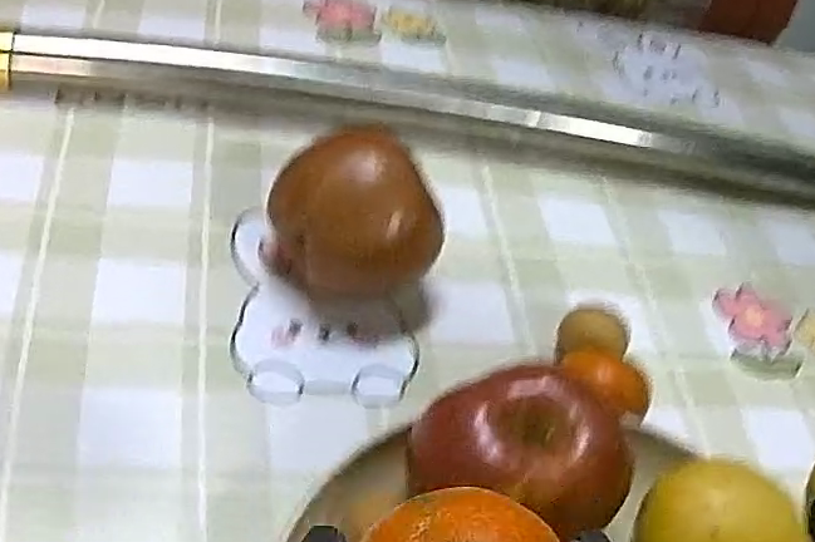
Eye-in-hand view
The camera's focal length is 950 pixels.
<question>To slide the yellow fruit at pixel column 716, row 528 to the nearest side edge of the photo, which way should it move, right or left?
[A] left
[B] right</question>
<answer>B</answer>
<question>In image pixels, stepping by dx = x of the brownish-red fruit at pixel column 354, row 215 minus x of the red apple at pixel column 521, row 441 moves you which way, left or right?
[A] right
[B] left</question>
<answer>B</answer>
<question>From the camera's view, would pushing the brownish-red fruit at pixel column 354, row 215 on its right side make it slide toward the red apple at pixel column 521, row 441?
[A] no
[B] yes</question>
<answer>A</answer>
